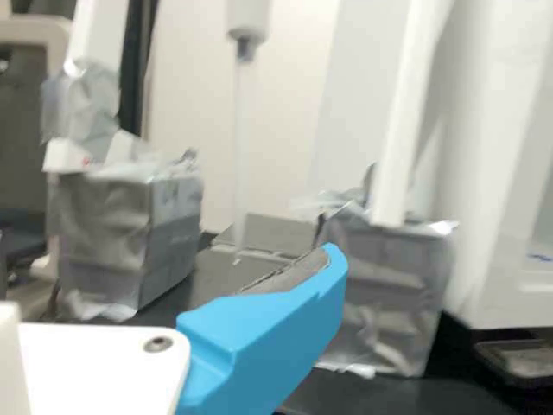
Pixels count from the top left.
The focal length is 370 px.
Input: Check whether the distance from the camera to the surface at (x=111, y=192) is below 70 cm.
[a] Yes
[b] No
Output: a
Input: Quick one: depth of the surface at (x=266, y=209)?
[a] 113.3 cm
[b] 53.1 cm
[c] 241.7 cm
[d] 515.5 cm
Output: a
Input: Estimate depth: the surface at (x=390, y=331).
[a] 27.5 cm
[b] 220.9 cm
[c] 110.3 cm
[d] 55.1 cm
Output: a
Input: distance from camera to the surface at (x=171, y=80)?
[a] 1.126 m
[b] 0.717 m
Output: a
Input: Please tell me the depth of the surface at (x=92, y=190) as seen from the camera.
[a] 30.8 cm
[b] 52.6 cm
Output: a
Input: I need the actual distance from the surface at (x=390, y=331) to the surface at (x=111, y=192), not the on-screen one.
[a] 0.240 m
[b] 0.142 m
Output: a
